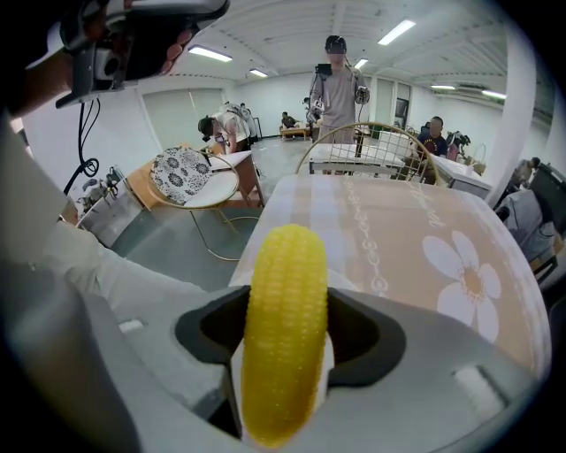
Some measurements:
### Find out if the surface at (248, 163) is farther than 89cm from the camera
Yep

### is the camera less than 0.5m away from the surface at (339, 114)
Nope

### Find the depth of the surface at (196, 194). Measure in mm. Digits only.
718

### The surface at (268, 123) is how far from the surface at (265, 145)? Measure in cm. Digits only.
116.9

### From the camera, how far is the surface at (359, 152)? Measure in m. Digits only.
0.796

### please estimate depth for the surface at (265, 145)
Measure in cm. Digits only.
418.2

